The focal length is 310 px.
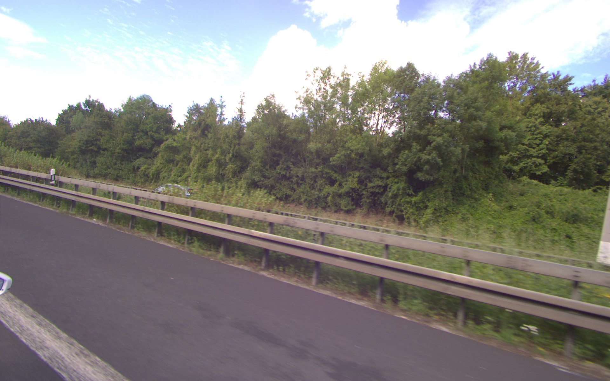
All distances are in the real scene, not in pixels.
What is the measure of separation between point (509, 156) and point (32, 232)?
3704cm

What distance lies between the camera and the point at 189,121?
4101 centimetres

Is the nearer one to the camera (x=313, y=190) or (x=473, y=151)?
(x=473, y=151)

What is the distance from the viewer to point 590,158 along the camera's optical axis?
30822mm

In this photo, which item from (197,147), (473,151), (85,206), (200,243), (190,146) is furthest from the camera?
(190,146)

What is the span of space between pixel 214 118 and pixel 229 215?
34011mm

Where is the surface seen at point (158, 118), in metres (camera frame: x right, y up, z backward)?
(-21.26, 11.08, -45.01)

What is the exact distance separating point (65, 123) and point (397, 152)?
242ft

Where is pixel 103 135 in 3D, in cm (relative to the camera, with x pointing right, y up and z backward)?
(-3175, 958, -4910)

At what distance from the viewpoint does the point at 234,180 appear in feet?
115

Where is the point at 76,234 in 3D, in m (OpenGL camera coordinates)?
(-5.30, -0.79, -7.23)

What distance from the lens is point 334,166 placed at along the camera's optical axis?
95.6 ft

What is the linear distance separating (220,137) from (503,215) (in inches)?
1229

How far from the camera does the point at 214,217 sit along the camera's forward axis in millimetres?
8965

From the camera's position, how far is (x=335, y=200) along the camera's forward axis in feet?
93.8

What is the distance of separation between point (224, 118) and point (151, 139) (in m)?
11.5

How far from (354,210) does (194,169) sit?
21362 mm

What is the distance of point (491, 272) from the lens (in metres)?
5.84

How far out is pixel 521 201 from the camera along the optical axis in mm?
25961

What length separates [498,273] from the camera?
261 inches

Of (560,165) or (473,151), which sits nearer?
(473,151)

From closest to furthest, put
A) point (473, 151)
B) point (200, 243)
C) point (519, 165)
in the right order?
point (200, 243)
point (473, 151)
point (519, 165)

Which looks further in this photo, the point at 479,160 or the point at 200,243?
the point at 479,160
